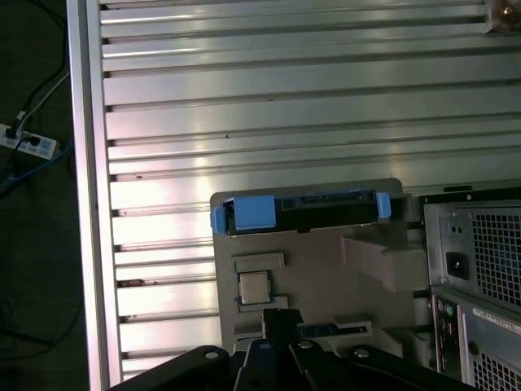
### Would the small square chip at pixel x=253, y=287 need a longer hook than the disk to pull it in to the camera?
Options: yes | no
yes

### If a horizontal line swept up the image from its bottom edge, which would it touch first, the disk or the small square chip at pixel x=253, y=287?
Options: the disk | the small square chip
the small square chip

### With fake shallow focus locked on the nearest part of the scene, which of the disk or the small square chip at pixel x=253, y=287 would look softer?
Options: the small square chip | the disk
the small square chip

